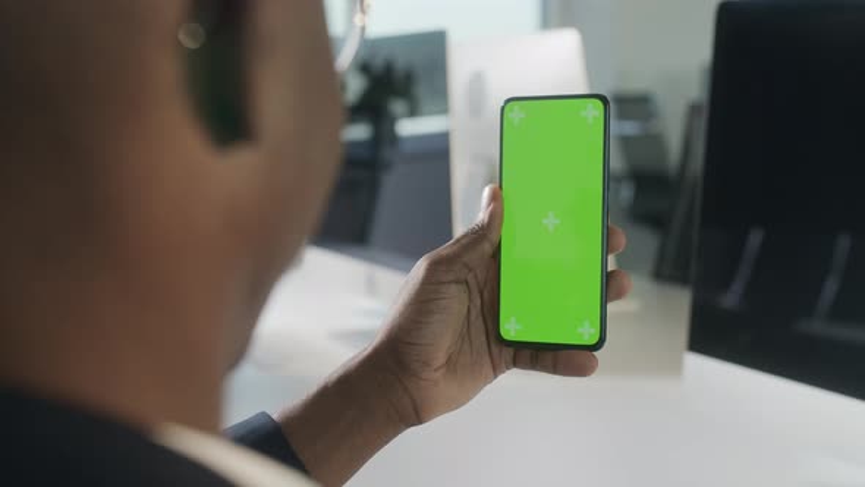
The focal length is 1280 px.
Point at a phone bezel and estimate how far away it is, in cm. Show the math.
Position in the image: (604, 226)
Endpoints: (563, 94), (563, 349)
Size in the image = 349 - 94 = 255 px
Real size ≈ 15.7 cm
Depth = focal length × real size / size in the image = 1280 × 15.7 / 255 = 78.8 cm
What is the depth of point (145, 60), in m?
0.481
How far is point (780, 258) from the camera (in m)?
0.855
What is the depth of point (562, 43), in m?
0.999
